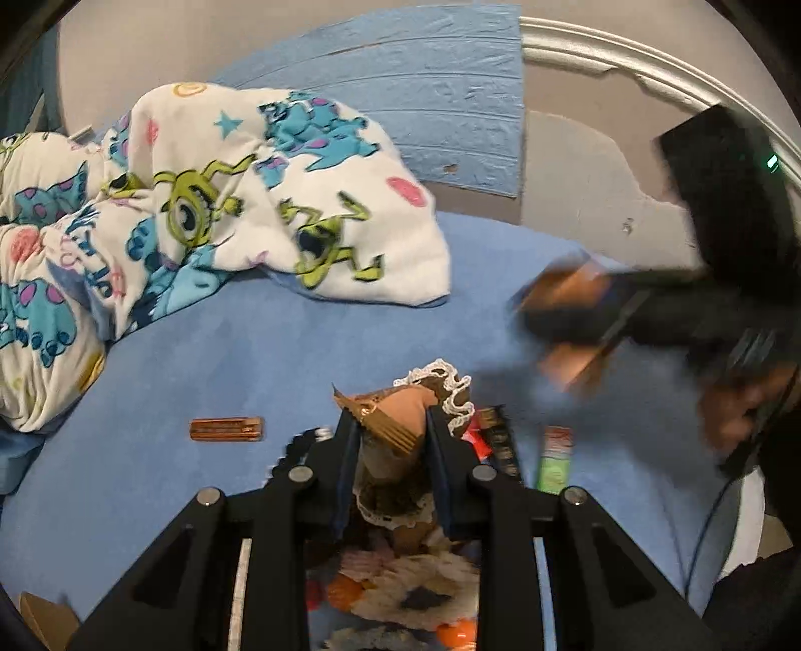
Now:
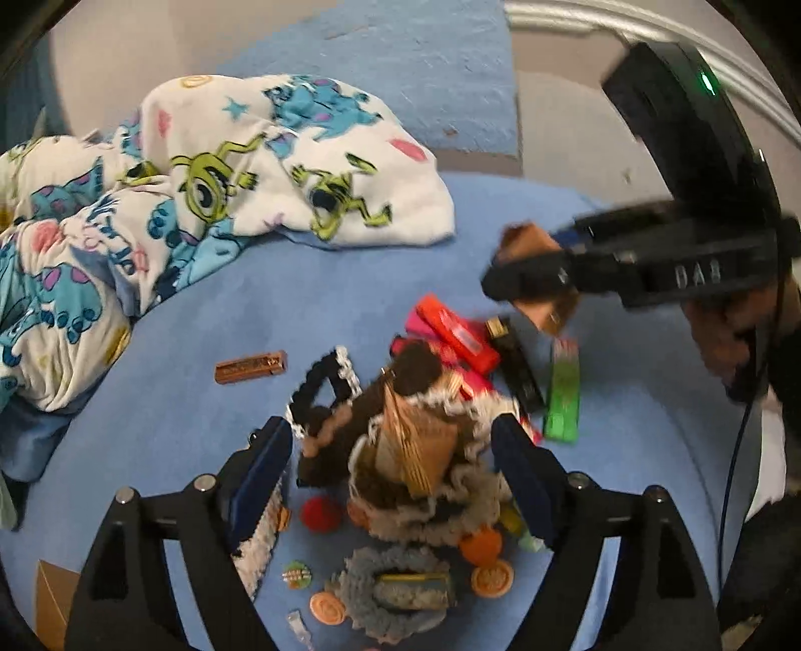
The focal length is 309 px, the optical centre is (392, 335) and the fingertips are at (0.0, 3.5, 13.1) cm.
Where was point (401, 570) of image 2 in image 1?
[380, 648]
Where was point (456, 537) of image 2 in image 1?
[434, 624]
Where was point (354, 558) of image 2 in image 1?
[334, 639]
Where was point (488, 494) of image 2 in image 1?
[468, 590]
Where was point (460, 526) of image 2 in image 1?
[439, 615]
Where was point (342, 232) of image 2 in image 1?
[328, 283]
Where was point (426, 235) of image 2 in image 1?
[419, 293]
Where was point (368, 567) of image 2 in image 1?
[348, 647]
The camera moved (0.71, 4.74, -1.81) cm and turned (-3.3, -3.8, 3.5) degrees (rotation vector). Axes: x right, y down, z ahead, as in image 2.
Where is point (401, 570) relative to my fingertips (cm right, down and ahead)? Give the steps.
In image 1: (380, 648)
Lens distortion: too large to triangulate
Estimated depth ≈ 13.6 cm
Right of the camera ≈ 0.5 cm
Down from the camera ≈ 13.1 cm
Offset = (right, down, depth) - fingertips = (0.5, 13.1, 13.6) - (0.0, 3.5, 13.1) = (0.5, 9.6, 0.5) cm
Between the fingers? no
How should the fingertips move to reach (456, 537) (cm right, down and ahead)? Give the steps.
In image 1: (434, 624)
Lens distortion: too large to triangulate
Estimated depth ≈ 14.3 cm
Right of the camera ≈ 3.6 cm
Down from the camera ≈ 11.3 cm
Offset = (right, down, depth) - fingertips = (3.6, 11.3, 14.3) - (0.0, 3.5, 13.1) = (3.6, 7.8, 1.2) cm
Between the fingers? no
